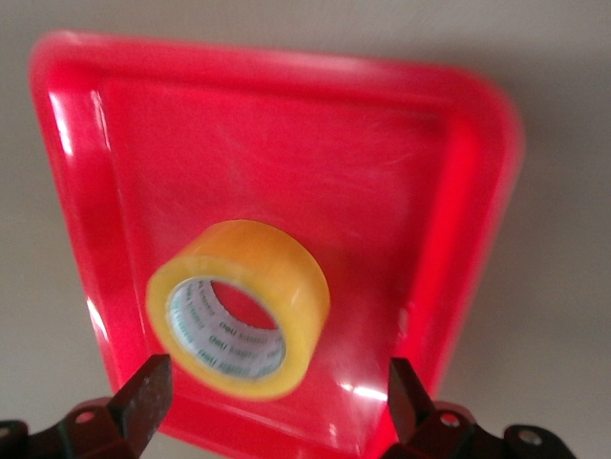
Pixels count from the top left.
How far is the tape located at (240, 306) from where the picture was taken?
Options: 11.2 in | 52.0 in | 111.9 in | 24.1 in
11.2 in
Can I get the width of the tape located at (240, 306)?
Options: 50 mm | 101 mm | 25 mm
101 mm
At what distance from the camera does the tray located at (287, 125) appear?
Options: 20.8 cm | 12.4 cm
20.8 cm
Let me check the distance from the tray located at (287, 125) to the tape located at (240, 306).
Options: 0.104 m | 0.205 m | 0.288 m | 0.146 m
0.146 m
